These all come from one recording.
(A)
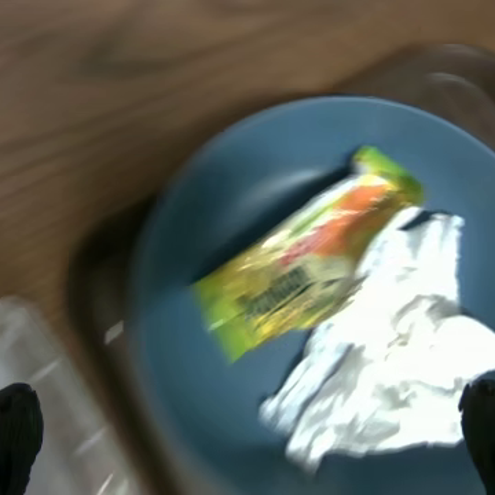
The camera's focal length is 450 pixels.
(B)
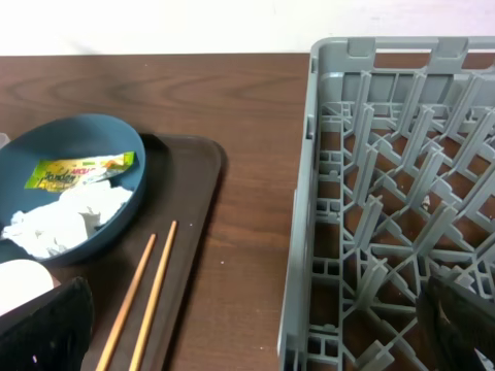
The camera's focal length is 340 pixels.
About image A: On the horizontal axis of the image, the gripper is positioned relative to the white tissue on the left.
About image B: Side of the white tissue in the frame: left.
